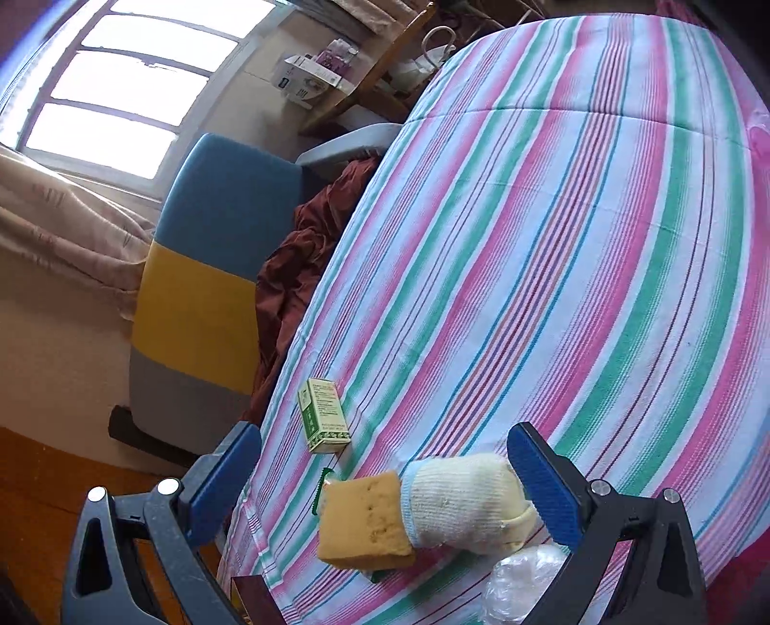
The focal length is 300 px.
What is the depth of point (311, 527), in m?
0.274
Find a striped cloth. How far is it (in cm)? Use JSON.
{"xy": [554, 250], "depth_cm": 15.9}
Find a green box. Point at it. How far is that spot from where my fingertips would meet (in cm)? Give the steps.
Where the fingertips would meet: pixel (384, 415), depth ≈ 12.9 cm
Green box: pixel (327, 435), depth ≈ 25.2 cm
Forward = object depth − fingertip depth = 25.2 − 12.9 = 12.3 cm
Right of the fingertips ≈ -5.0 cm
Down from the fingertips ≈ 5.4 cm
Distance = √(forward² + right² + down²) = √(12.3² + (-5.0)² + 5.4²) = 14.3 cm
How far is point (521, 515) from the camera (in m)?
0.107
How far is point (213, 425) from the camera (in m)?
0.951
